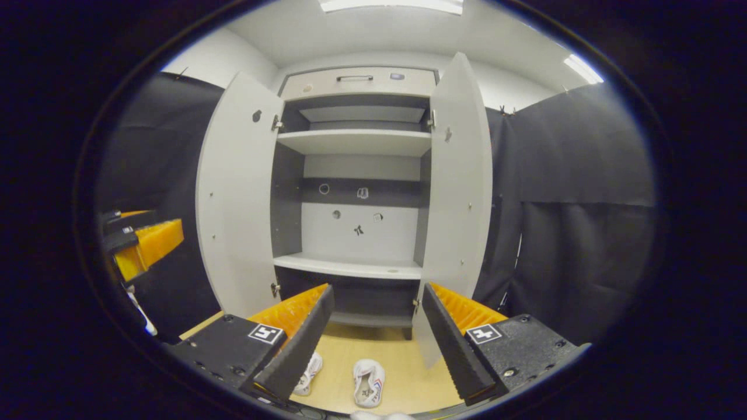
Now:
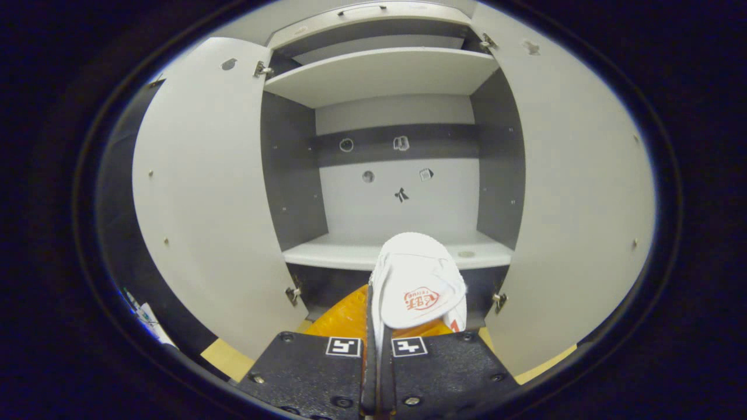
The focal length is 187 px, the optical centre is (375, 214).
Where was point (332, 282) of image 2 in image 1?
[300, 285]
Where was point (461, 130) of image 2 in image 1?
[407, 187]
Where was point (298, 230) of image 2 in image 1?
[283, 246]
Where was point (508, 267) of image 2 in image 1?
[419, 281]
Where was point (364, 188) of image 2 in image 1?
[332, 222]
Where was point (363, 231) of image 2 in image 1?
[327, 253]
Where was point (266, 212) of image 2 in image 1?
[267, 229]
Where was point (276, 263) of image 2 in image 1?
[268, 265]
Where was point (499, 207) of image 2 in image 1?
[423, 242]
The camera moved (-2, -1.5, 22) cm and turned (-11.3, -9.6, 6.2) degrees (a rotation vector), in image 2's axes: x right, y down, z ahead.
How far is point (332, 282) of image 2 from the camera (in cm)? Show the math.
In image 1: (300, 285)
Lens distortion: too large to triangulate
Depth: about 55.2 cm
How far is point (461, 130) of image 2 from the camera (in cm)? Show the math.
In image 1: (407, 187)
Lens distortion: too large to triangulate
Depth: about 45.4 cm
